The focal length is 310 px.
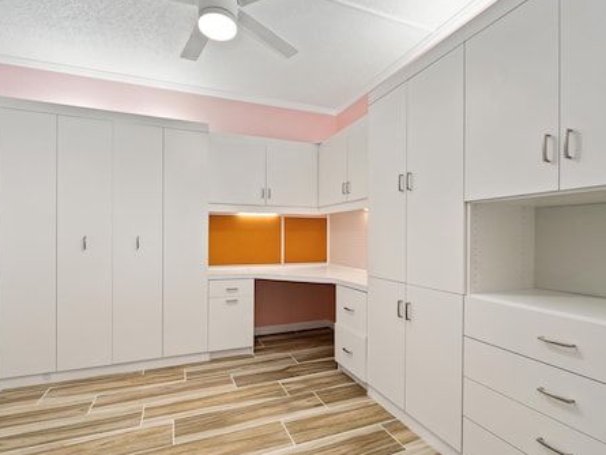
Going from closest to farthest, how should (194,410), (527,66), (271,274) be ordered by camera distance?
(527,66) → (194,410) → (271,274)

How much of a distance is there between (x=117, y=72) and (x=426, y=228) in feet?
10.7

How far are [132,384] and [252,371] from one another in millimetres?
972

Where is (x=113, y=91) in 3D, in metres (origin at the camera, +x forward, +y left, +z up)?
(3.13, 1.94, 1.37)

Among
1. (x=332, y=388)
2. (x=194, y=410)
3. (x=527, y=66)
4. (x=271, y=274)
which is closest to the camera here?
(x=527, y=66)

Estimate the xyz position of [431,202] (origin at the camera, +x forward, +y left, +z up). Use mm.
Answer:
(1816, -724, 134)

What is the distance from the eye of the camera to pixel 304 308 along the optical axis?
4.00 meters

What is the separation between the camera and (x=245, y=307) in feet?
9.91

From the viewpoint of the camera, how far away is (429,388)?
176 cm

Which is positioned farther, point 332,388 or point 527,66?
point 332,388

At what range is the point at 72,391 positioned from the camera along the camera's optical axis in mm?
2212

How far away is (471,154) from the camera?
1588 millimetres

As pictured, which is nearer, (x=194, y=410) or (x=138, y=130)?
(x=194, y=410)

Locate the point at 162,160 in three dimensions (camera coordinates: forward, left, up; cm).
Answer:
(274, 127, 59)

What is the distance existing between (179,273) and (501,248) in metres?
2.47

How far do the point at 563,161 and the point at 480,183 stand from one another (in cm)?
34

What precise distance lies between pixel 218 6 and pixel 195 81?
1.73 meters

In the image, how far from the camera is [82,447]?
1626 millimetres

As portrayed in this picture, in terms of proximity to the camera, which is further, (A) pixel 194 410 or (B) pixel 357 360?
(B) pixel 357 360

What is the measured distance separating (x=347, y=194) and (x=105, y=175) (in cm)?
216

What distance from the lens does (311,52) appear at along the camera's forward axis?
284 cm

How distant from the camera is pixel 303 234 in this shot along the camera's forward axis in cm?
392

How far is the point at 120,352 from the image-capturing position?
8.28ft
